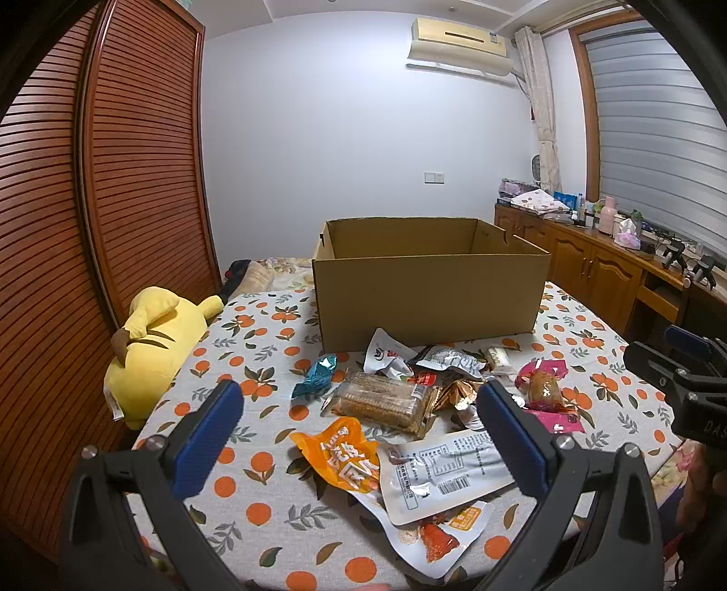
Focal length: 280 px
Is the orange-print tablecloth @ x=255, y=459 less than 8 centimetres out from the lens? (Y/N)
N
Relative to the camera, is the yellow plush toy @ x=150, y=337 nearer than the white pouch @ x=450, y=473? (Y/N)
N
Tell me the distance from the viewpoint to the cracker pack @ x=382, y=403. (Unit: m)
0.243 metres
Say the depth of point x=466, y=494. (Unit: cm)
15.0 centimetres
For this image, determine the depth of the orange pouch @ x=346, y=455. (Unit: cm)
19.1 centimetres
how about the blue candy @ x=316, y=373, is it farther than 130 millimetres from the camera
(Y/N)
Y
